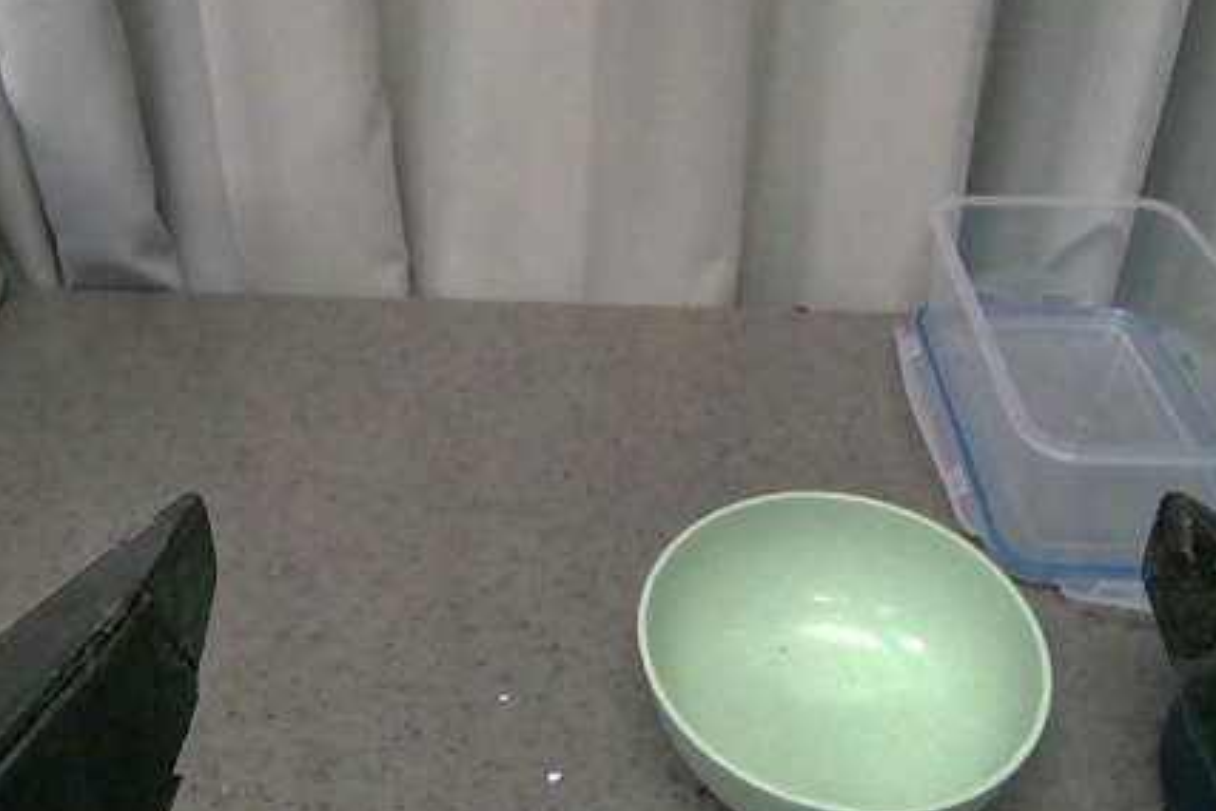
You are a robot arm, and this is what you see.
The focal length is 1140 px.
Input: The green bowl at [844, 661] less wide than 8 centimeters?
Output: nope
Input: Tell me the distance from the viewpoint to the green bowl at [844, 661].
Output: around 42.9 centimeters
